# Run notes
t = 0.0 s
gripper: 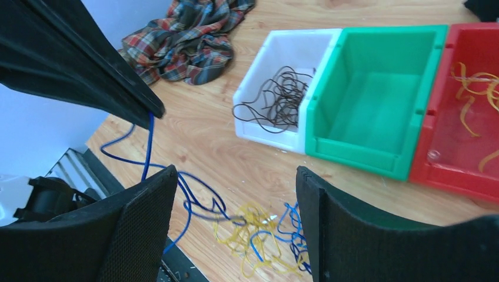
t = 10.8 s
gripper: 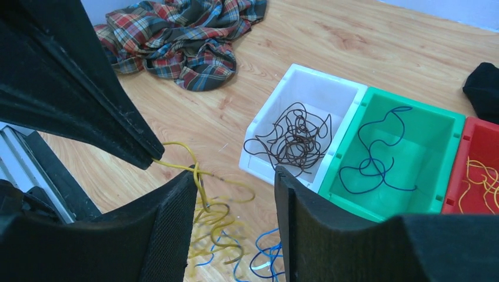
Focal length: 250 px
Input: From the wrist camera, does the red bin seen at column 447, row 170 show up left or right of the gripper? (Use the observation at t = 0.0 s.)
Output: right
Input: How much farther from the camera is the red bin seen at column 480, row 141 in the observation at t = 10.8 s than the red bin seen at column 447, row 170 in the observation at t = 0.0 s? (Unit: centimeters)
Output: 7.3
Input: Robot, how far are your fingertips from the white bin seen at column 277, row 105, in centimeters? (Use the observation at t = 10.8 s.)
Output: 25.9
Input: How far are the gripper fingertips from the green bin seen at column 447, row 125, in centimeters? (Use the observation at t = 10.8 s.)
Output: 32.2
